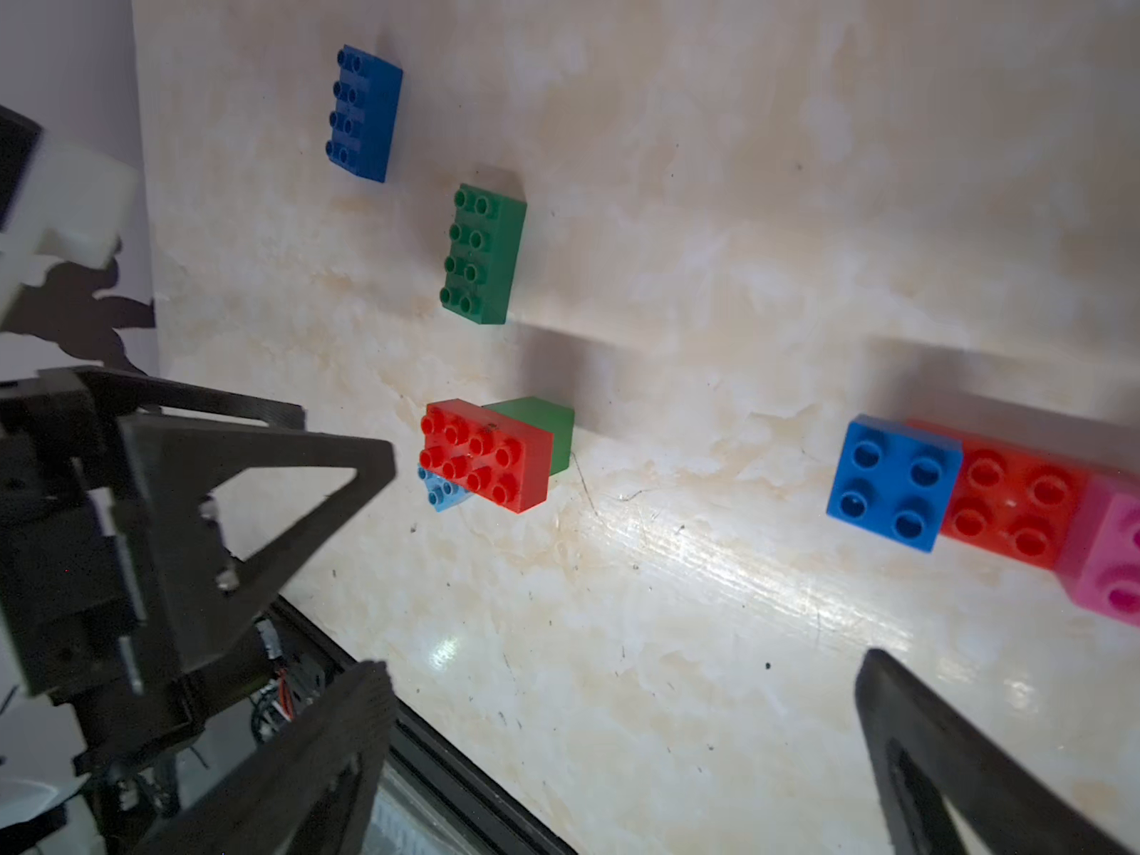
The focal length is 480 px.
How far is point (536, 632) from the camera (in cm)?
29.7
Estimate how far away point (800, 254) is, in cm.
19.3
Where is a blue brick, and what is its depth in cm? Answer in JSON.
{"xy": [898, 464], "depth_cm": 15.1}
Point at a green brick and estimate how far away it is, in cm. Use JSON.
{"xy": [489, 218], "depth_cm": 24.7}
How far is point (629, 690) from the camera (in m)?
0.27
